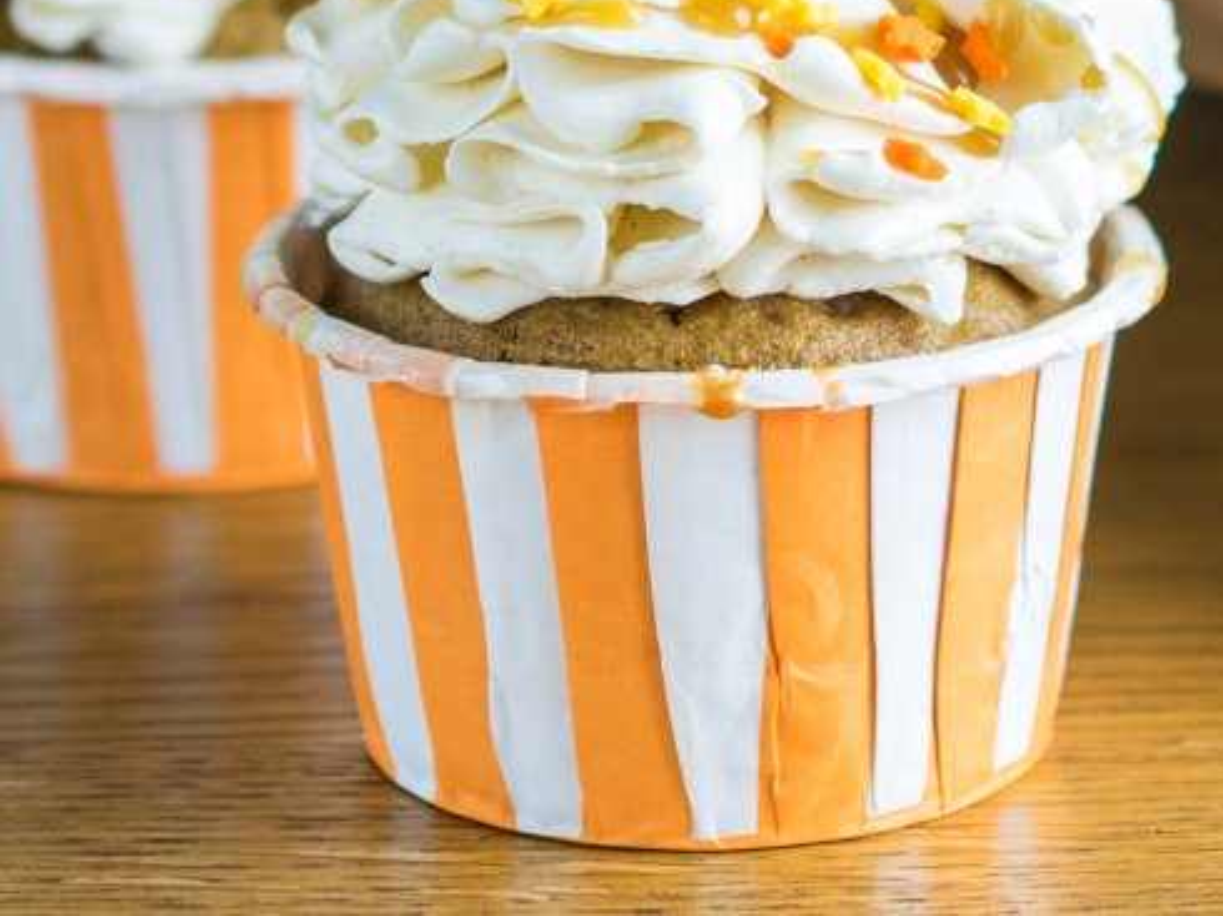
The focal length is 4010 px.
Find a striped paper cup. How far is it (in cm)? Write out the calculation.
Location: (705, 570)
Endpoints: (338, 570), (1079, 562)
Size in the image = √((1079 - 338)² + (570 - 562)²) = 741 px
True size ≈ 5.2 cm
Distance = focal length · true size / size in the image = 4010 · 5.2 / 741 = 28.1 cm
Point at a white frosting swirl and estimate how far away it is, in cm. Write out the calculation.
Location: (705, 88)
Endpoints: (315, 103), (1169, 21)
Size in the image = √((1169 - 315)² + (103 - 21)²) = 858 px
True size ≈ 5.9 cm
Distance = focal length · true size / size in the image = 4010 · 5.9 / 858 = 27.6 cm
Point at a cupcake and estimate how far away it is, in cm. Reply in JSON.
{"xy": [717, 288], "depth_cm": 27.3}
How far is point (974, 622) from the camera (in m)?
0.284
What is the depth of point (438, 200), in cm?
27.7
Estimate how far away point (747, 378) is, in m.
0.267
